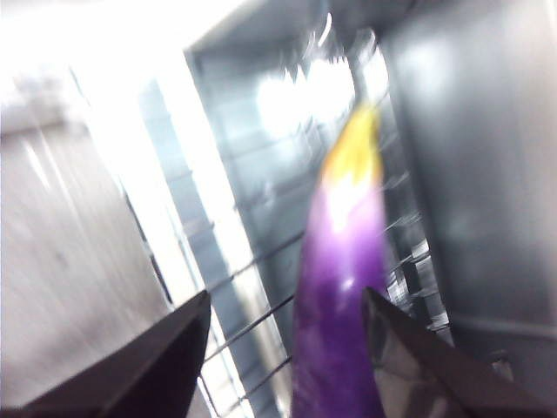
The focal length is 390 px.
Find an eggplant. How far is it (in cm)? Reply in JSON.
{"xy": [333, 383], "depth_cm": 14.6}
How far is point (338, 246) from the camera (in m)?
0.14
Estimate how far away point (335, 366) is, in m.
0.14
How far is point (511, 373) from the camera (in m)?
0.30
